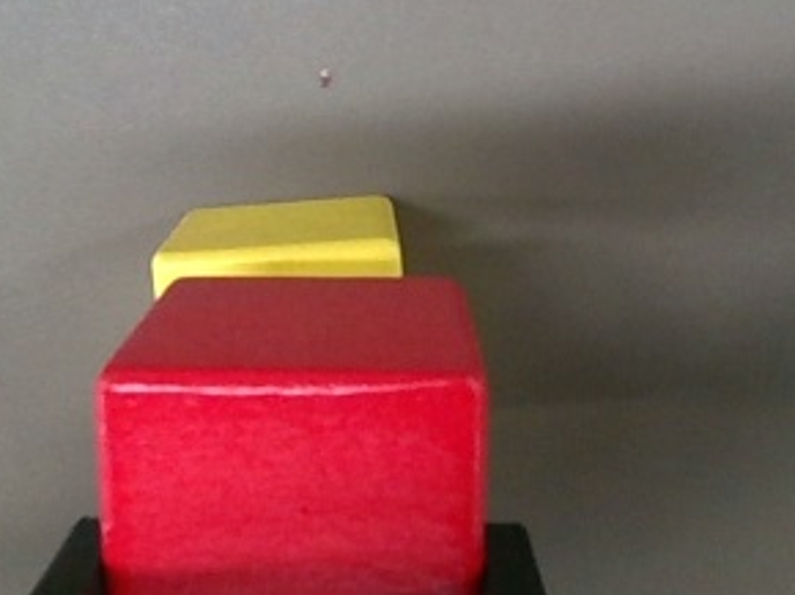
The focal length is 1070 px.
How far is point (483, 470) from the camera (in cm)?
13.8
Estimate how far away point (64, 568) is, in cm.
14.1
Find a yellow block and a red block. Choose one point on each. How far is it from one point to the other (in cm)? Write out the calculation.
Yellow block: at (278, 239), depth ≈ 22.5 cm
Red block: at (294, 467), depth ≈ 13.4 cm
Gap across the image ≈ 2.5 cm
Depth gap = 22.5 - 13.4 = 9.1 cm
Total distance = sqrt(gap across the image^2 + depth gap^2) = sqrt(2.5^2 + 9.1^2) = 9.4 cm
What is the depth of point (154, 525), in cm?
13.6
